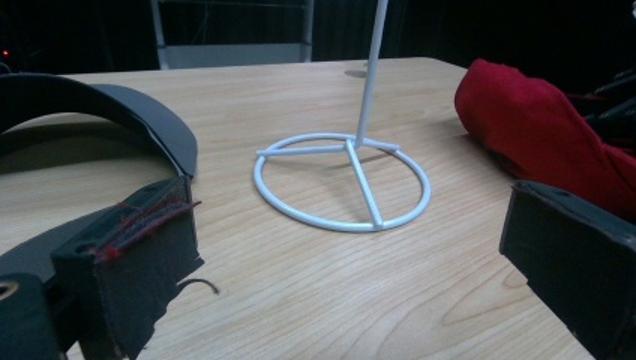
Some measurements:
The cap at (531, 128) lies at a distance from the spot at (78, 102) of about 0.34 metres.
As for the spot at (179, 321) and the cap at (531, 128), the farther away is the cap at (531, 128).
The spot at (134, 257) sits 0.06 metres from the camera.
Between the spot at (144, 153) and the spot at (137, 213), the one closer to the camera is the spot at (137, 213).
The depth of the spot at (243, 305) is 0.15 metres.
